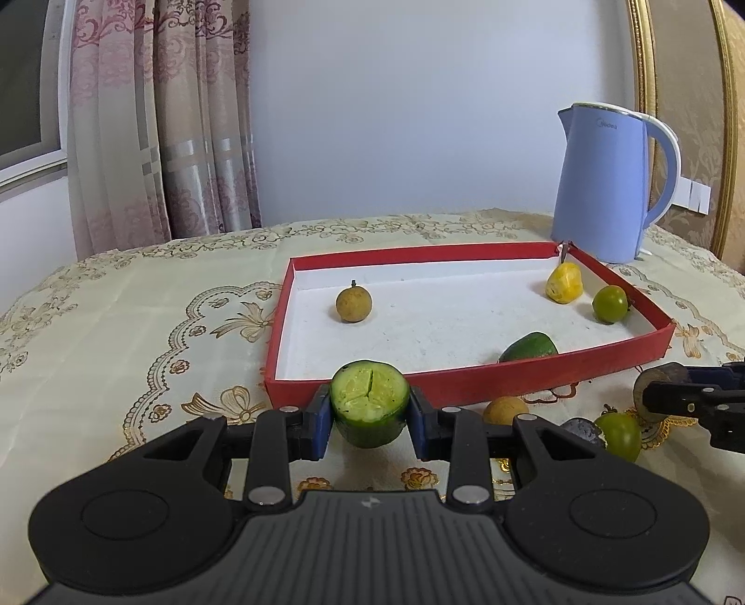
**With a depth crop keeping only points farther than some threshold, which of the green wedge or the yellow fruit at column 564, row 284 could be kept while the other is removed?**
the yellow fruit

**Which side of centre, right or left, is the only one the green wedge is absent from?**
left

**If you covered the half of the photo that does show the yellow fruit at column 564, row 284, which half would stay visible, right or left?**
left

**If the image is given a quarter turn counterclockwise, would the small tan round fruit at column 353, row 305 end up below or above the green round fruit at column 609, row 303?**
below

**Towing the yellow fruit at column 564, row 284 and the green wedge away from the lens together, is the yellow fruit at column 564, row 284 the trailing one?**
no

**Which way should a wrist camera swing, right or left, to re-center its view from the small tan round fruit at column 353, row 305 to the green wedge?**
right

